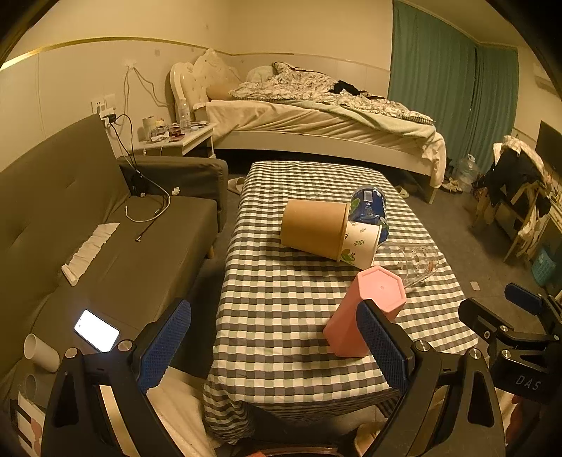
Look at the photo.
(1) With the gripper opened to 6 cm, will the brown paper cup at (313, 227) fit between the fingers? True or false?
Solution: false
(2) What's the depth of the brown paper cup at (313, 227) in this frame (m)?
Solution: 0.283 m
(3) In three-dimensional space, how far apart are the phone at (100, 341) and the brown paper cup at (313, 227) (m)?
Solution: 0.543 m
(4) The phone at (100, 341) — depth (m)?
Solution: 0.355 m
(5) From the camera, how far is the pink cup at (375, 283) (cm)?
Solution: 17.6 cm
